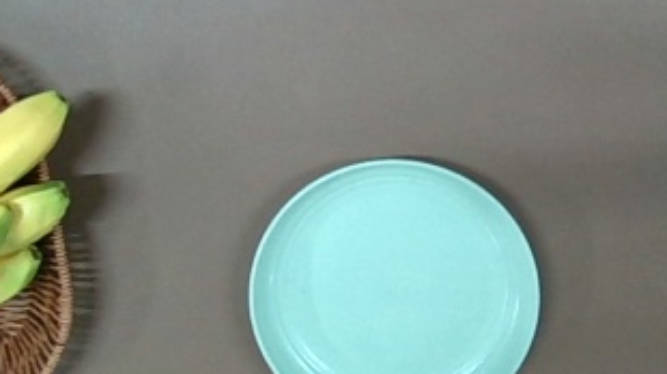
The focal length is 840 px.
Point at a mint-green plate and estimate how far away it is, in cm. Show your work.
Location: (396, 297)
Opposite edges: (250, 296), (538, 296)
Size in pixels = 538 - 250 = 288 px
Real size ≈ 19.9 cm
Distance from the camera = focal length · real size / size in pixels = 840 · 19.9 / 288 = 58.0 cm
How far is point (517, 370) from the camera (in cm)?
60.6
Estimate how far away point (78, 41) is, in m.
0.56
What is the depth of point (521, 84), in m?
0.57
